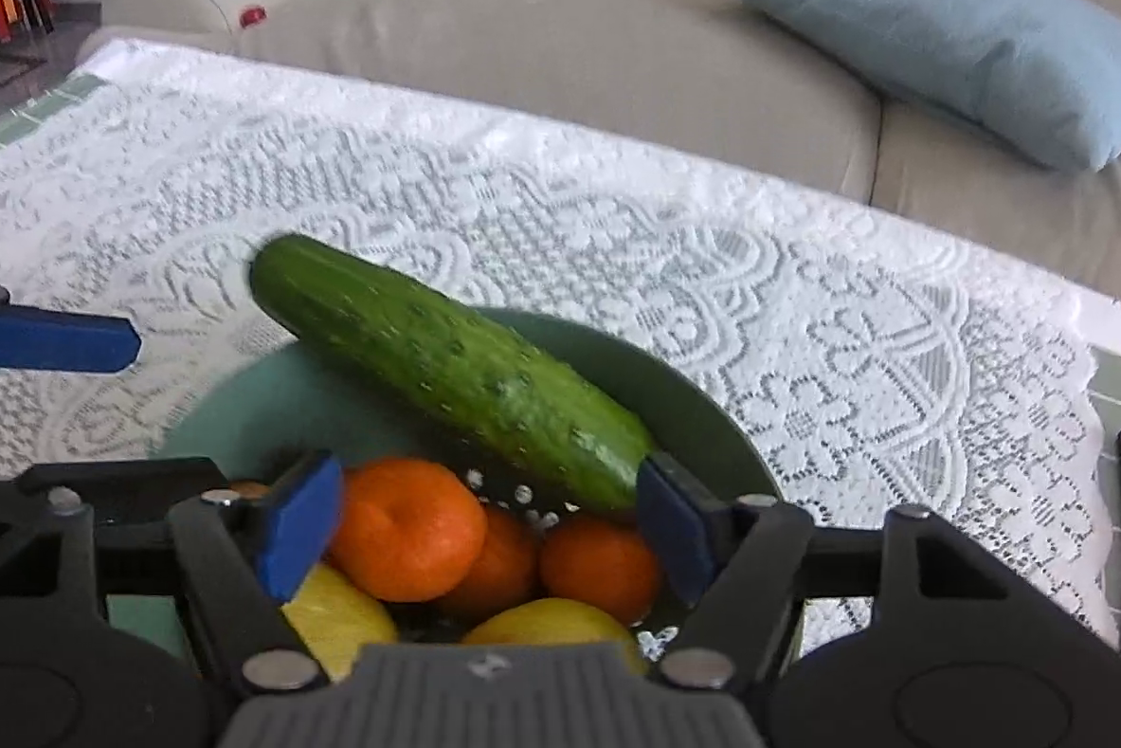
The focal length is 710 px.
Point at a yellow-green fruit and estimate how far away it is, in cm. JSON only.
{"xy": [335, 618], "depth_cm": 18.6}
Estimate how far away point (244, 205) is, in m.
0.463
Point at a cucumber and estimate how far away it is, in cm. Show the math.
Pixel: (466, 370)
Endpoints: (425, 412), (481, 315)
Size in the image = √((481 - 425)² + (412 - 315)²) = 112 px
Actual size ≈ 3.5 cm
Distance from the camera = focal length · actual size / size in the image = 710 · 3.5 / 112 = 22.2 cm
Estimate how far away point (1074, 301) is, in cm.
36.2
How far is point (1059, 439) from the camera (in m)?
0.281
